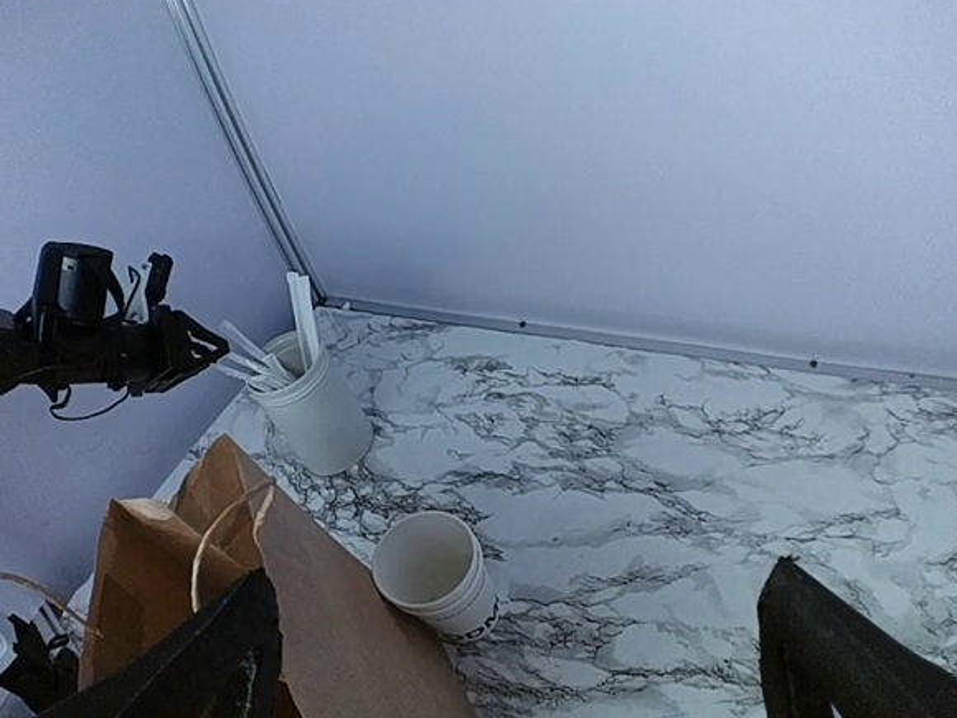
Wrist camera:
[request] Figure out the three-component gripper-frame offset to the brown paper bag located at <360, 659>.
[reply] 86 millimeters to the left, 198 millimeters down, 99 millimeters forward
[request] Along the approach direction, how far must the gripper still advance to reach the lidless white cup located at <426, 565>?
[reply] 260 millimeters
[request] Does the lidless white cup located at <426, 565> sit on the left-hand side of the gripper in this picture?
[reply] Yes
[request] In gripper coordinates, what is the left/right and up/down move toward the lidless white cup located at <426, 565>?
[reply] 76 millimeters to the left, 304 millimeters down
